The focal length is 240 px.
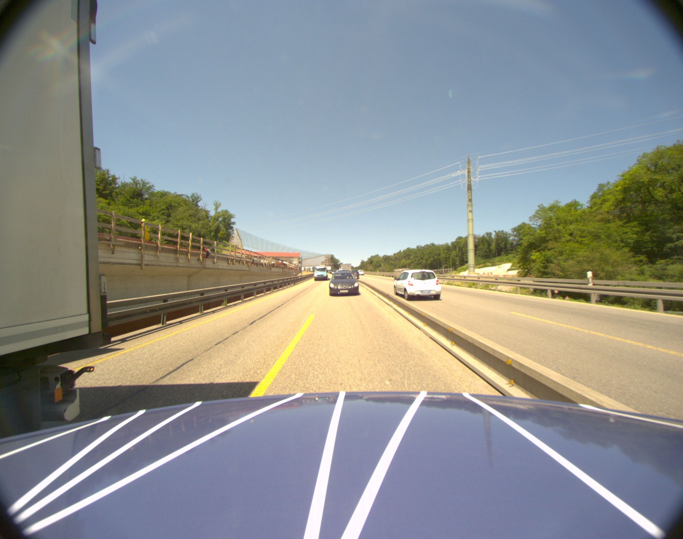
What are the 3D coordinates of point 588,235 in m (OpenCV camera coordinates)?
(51.70, -7.72, 50.40)

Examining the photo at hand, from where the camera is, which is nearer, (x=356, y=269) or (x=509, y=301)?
(x=509, y=301)

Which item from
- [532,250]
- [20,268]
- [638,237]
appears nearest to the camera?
[20,268]

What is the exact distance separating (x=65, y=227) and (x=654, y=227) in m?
73.2

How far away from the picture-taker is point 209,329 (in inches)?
289

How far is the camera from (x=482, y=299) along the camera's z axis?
1170 cm

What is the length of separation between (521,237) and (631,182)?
2460 cm

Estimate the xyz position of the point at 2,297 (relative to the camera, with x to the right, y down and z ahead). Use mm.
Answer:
(-2047, 149, 1442)

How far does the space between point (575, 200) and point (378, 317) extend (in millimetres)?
76477

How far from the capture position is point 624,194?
48.6 meters

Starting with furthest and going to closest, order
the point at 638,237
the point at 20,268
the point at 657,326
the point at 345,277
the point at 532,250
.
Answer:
the point at 532,250 > the point at 638,237 > the point at 345,277 > the point at 657,326 > the point at 20,268

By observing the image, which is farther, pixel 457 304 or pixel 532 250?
pixel 532 250

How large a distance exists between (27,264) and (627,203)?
8165 centimetres

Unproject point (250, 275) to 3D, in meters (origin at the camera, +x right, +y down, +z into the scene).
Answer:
(-11.72, 0.45, 30.47)

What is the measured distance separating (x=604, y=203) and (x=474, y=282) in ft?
215

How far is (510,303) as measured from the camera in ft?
34.0

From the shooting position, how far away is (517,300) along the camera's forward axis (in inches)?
447

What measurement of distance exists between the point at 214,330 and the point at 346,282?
8.94 metres

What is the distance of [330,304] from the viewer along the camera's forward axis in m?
11.7

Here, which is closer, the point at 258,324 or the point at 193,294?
the point at 258,324

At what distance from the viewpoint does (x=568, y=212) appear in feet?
177

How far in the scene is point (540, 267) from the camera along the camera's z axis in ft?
170

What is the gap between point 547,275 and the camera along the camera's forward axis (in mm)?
50850
